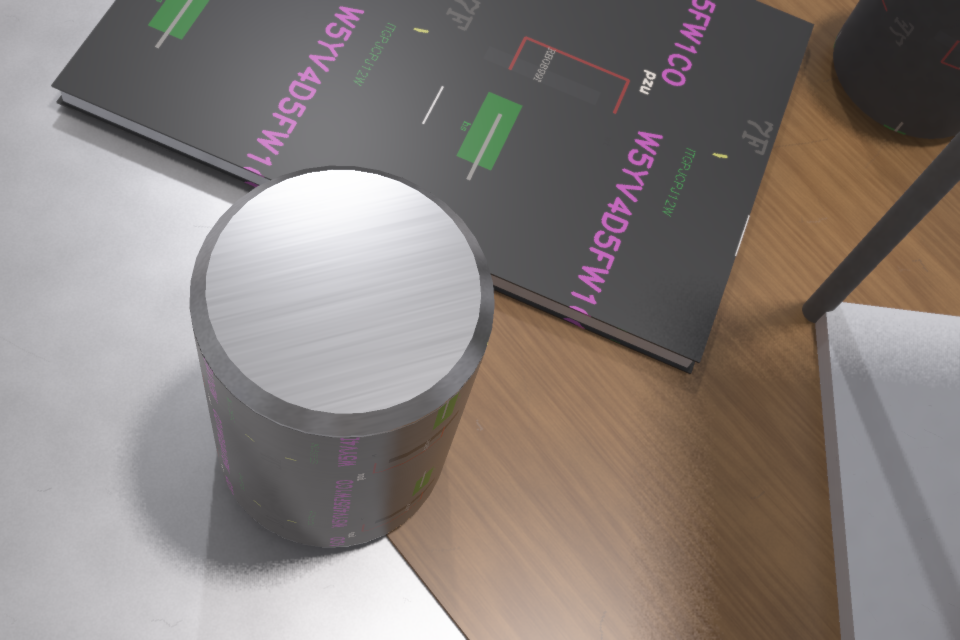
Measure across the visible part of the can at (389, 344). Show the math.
Real size: about 7.2 cm
Opposite edges: (203, 381), (492, 325)
Size in pixels = sqrt((492 - 203)^2 + (381 - 325)^2) = 294 px
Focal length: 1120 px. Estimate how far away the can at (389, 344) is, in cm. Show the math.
Depth = focal length * real size / size in pixels = 1120 * 7.2 / 294 = 27.4 cm
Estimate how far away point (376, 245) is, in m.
0.28
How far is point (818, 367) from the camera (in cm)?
40.7
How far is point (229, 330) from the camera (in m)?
0.26
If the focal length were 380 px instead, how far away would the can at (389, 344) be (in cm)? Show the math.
Depth = focal length * real size / size in pixels = 380 * 7.2 / 294 = 9.3 cm
